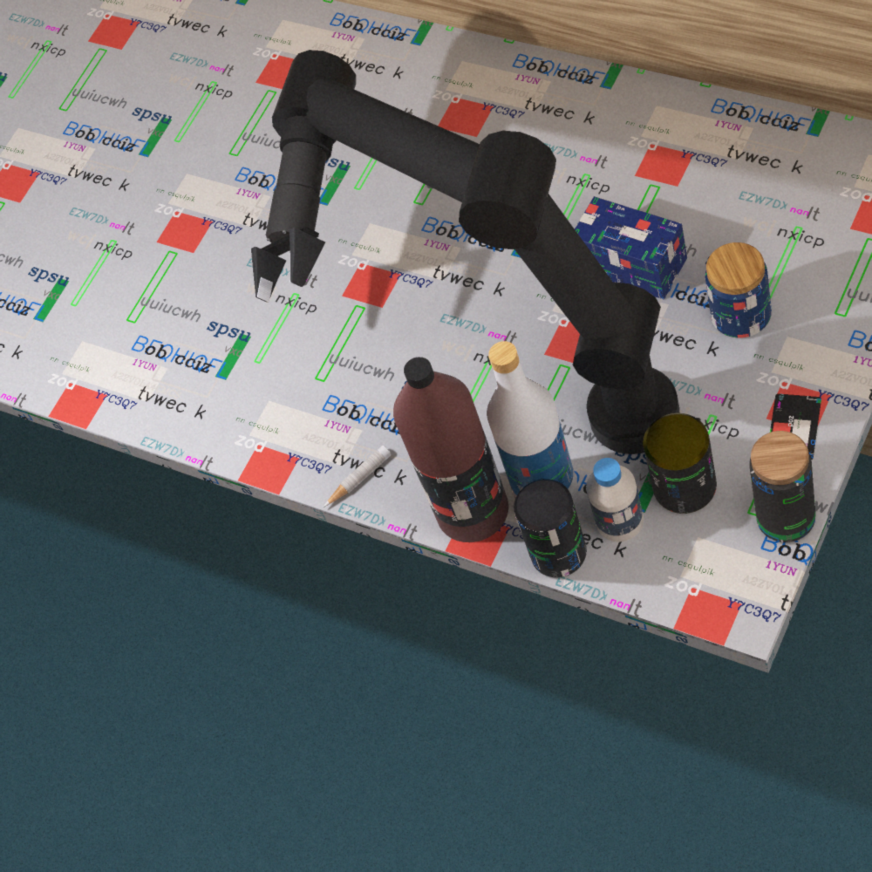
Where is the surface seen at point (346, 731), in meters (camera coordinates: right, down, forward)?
(-0.145, 0.478, 3.148)

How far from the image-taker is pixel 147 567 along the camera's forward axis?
11.106 ft

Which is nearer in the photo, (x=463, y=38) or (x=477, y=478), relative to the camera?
(x=477, y=478)

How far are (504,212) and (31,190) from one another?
3.280 ft

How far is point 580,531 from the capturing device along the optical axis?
7.211 ft

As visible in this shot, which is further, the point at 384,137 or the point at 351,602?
the point at 351,602

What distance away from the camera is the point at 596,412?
2299 millimetres

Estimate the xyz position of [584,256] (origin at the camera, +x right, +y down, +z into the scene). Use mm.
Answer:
(157, -190, 2058)

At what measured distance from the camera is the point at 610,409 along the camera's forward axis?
227.2 cm

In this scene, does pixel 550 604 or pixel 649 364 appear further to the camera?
pixel 550 604

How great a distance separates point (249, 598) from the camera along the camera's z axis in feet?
10.864

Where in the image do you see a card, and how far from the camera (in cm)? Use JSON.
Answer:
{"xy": [797, 417], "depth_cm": 228.1}

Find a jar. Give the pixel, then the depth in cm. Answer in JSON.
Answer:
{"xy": [738, 289], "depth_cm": 226.6}

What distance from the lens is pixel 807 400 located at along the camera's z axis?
228.9 cm

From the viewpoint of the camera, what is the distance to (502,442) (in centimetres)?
214.4

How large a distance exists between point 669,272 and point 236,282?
1.880 feet

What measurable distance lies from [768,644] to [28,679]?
1595 mm

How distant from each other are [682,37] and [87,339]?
86.8cm

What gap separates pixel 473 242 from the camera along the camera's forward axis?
2.509m
